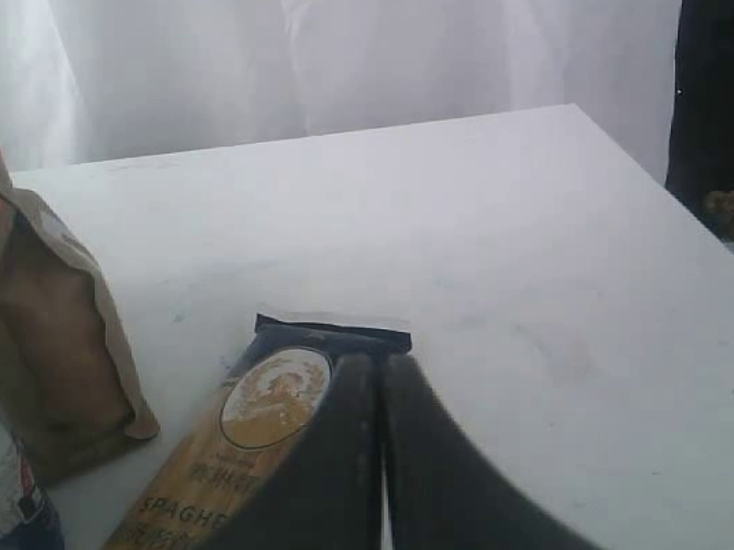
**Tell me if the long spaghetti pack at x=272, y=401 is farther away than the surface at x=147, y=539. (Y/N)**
Y

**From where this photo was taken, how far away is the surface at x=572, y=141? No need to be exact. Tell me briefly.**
Roughly 0.65 meters.

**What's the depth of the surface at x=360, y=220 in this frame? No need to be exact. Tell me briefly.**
Close to 0.56 meters.

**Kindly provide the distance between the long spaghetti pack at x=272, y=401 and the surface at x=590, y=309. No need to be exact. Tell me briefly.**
About 0.21 meters apart.

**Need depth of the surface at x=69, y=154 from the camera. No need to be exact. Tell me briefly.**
It's 0.81 meters away.

